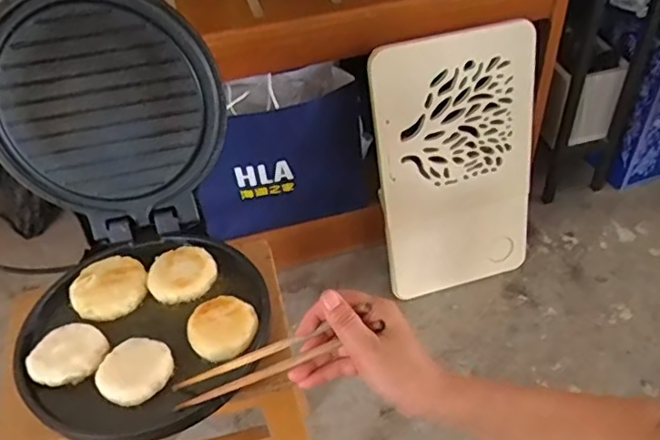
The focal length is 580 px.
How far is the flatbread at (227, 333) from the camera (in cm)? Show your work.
Edges: (186, 326), (258, 326)
Real size ~ 7.4 cm
Apparent size = 258 - 186 = 72 px
Depth = focal length * real size / apparent size = 580 * 7.4 / 72 = 59.6 cm
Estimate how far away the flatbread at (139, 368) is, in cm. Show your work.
Edges: (95, 372), (173, 372)
Real size ~ 7.6 cm
Apparent size = 173 - 95 = 78 px
Depth = focal length * real size / apparent size = 580 * 7.6 / 78 = 56.5 cm
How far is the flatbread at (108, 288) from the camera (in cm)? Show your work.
Edges: (68, 289), (147, 289)
Real size ~ 8.6 cm
Apparent size = 147 - 68 = 79 px
Depth = focal length * real size / apparent size = 580 * 8.6 / 79 = 63.1 cm
